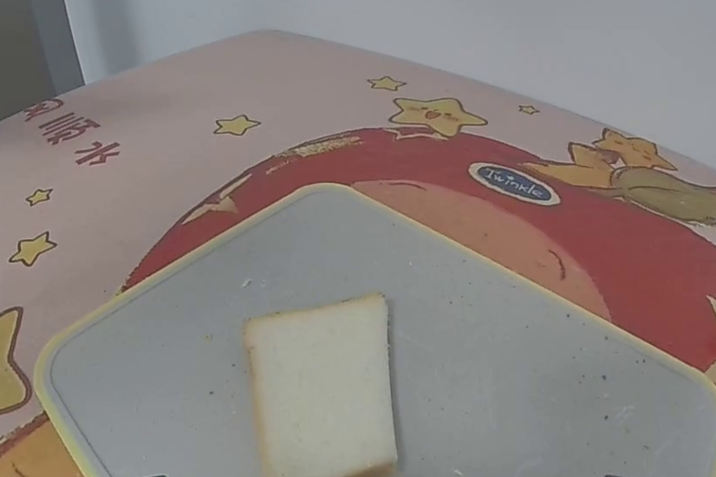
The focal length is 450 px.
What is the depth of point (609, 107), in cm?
38.7
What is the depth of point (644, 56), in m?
0.34
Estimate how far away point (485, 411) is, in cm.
17.0
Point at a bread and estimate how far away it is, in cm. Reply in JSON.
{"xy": [318, 364], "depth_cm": 17.6}
